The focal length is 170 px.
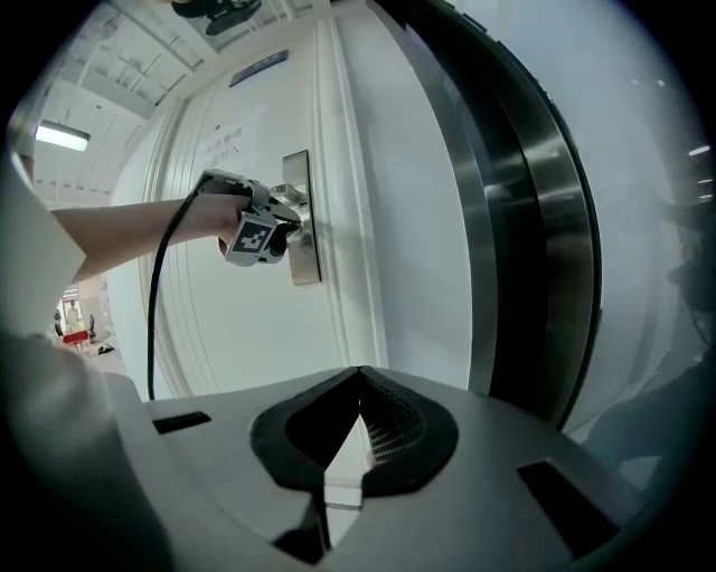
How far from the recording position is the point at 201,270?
42.3 centimetres

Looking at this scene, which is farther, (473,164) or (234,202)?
(473,164)

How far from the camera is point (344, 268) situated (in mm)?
316

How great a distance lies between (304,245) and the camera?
0.359 metres

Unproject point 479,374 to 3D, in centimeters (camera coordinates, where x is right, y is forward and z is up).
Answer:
(23.6, 26.7, -17.2)

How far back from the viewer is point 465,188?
0.251 meters

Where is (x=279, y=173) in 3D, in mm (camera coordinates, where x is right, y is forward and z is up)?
(-200, 357, 286)

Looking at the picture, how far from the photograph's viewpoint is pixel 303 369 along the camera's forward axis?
39.4 centimetres

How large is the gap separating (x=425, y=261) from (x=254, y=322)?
439 mm

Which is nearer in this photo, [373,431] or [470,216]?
[373,431]

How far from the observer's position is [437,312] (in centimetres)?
30.9

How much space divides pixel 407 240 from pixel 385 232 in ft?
0.146

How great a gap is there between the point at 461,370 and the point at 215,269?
0.694 m

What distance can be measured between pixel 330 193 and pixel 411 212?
0.161m

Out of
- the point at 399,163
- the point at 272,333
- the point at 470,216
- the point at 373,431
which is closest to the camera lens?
the point at 373,431

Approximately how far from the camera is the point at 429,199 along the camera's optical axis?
0.290 metres

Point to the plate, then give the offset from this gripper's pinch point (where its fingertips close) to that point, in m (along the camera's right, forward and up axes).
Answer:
(304, 261), offset (-0.113, 0.257, 0.108)

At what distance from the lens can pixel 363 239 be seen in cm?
29.0
